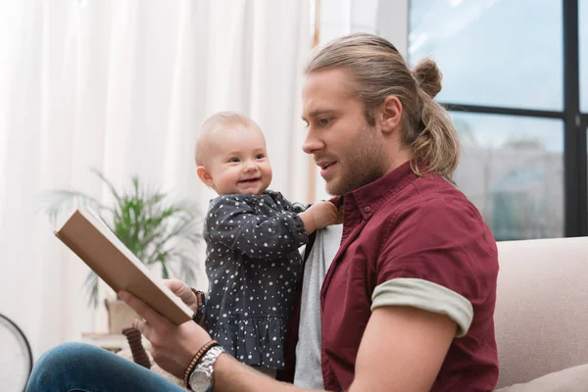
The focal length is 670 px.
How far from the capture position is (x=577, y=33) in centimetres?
430

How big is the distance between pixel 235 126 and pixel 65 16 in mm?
1935

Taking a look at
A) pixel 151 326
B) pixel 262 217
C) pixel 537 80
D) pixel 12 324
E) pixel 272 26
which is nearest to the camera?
pixel 151 326

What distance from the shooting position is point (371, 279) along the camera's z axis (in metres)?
1.13

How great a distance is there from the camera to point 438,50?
411cm

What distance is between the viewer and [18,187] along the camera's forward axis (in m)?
3.06

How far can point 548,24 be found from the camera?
4.32 meters

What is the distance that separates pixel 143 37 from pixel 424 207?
2.51 metres

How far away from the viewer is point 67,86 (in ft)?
10.3

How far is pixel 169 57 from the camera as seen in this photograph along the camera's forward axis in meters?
3.33

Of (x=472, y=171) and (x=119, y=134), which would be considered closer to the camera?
(x=119, y=134)

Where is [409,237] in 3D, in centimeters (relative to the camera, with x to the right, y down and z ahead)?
(18, 7, 105)

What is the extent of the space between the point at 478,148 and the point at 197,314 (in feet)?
10.4

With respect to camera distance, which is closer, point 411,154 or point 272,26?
point 411,154

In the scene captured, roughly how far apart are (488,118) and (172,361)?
348 centimetres

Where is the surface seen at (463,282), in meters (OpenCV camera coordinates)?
(0.26, 0.13, 1.01)

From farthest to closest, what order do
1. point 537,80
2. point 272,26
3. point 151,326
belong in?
1. point 537,80
2. point 272,26
3. point 151,326

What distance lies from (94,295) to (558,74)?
321 cm

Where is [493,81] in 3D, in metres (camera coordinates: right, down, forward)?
(1.26, -0.72, 4.21)

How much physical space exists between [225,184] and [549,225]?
3.47 meters

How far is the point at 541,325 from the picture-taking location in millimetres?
1287

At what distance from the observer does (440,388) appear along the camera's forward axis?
3.53 ft

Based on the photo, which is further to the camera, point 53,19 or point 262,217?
point 53,19
